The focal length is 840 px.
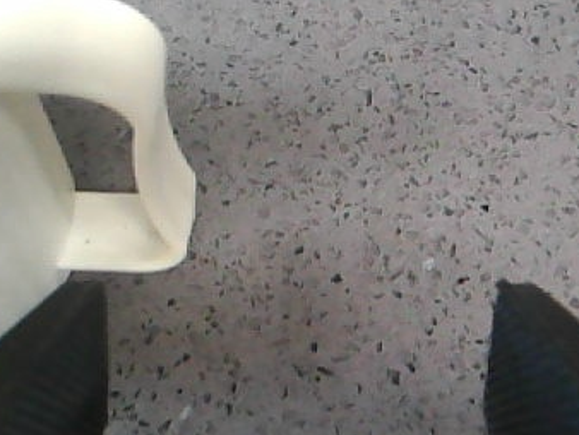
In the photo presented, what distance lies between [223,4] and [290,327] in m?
0.096

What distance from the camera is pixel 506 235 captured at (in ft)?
0.670

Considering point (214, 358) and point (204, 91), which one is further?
point (204, 91)

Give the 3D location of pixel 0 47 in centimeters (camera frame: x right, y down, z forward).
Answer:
(-4.3, -2.5, 12.3)

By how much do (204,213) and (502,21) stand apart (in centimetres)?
9.9

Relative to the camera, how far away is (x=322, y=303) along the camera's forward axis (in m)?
0.197

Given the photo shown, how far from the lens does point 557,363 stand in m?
0.093

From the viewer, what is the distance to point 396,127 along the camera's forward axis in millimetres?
217

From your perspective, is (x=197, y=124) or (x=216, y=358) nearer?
(x=216, y=358)

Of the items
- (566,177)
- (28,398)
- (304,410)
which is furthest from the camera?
(566,177)

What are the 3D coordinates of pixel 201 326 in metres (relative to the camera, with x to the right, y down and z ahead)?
(-0.020, 0.025, 0.195)

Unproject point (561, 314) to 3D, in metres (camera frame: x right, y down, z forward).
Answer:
(0.033, 0.012, 0.104)

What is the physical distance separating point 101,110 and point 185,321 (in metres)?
0.062

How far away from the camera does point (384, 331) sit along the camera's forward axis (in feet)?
0.638

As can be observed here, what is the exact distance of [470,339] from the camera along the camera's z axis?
0.193m

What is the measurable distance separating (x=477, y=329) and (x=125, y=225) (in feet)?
0.271

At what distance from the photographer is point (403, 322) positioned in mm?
195

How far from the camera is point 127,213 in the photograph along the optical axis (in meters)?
0.192

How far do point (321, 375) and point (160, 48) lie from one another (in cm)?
8.7

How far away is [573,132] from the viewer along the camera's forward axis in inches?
8.51

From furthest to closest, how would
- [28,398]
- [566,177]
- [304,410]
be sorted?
1. [566,177]
2. [304,410]
3. [28,398]

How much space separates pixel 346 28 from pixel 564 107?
6.2 cm

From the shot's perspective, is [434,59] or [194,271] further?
[434,59]
